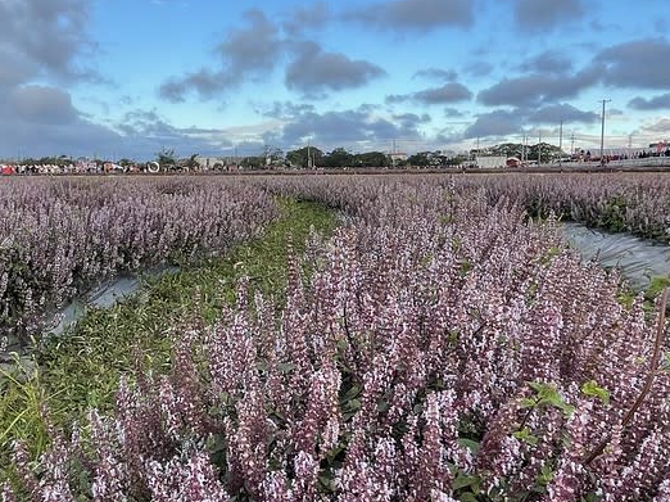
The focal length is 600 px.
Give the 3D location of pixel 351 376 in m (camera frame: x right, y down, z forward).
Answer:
(0.06, 0.51, 2.45)

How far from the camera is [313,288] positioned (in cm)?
291

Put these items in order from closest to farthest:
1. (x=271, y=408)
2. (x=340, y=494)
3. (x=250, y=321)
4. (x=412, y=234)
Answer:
(x=340, y=494), (x=271, y=408), (x=250, y=321), (x=412, y=234)

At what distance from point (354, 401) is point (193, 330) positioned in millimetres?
873

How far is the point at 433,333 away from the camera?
246 centimetres

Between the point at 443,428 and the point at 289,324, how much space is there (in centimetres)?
75

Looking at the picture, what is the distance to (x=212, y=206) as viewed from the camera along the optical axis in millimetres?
9441

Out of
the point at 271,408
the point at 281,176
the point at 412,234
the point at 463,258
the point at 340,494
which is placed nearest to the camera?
the point at 340,494

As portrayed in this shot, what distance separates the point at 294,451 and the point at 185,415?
424 mm

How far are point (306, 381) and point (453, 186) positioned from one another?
13284 mm

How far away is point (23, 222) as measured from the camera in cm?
587

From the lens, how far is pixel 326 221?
44.2ft

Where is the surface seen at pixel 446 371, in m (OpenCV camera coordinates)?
(0.41, 0.45, 2.30)

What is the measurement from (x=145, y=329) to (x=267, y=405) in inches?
154

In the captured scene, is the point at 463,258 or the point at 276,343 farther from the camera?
the point at 463,258

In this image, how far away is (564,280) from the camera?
327cm

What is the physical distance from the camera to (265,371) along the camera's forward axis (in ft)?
7.90

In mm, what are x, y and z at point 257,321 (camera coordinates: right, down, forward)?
(-428, 386, 3228)

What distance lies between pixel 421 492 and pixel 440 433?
0.54 feet

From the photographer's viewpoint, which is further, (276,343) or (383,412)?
(276,343)

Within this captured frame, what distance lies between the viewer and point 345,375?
244cm

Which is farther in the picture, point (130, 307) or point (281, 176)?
point (281, 176)

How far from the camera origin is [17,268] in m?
4.91
